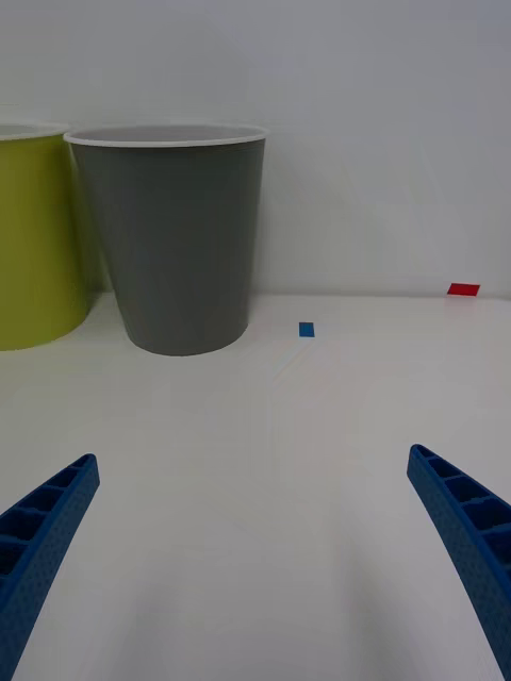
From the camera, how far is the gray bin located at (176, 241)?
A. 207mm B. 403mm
B
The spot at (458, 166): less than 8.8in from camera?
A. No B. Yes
A
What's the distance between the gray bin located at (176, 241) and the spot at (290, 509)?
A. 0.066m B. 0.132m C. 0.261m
C
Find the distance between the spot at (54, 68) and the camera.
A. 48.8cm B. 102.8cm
A
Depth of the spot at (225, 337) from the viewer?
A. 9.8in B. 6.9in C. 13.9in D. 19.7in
D
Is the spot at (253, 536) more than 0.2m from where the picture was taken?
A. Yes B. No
A
